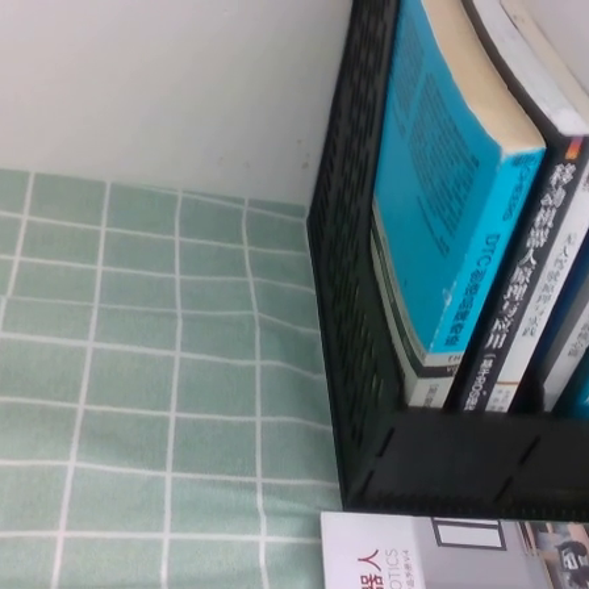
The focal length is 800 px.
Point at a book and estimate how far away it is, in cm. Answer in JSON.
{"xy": [463, 150], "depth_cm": 31.9}
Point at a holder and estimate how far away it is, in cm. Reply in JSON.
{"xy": [516, 466], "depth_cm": 45.0}
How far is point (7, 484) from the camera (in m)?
0.407
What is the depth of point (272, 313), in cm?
55.8
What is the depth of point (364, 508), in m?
0.456
